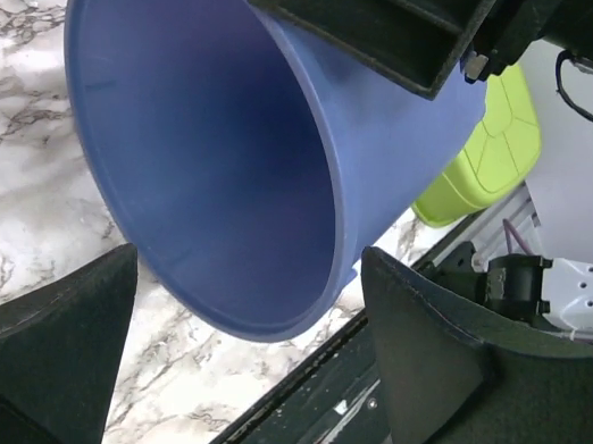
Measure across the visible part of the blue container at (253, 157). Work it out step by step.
Real span: about 21.5 cm
Opposite edges: (67, 15), (384, 230)
Apparent span = sqrt((384 - 67)^2 + (230 - 15)^2) = 383 px
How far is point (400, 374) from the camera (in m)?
0.105
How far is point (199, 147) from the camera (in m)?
0.340
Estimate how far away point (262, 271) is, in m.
0.299
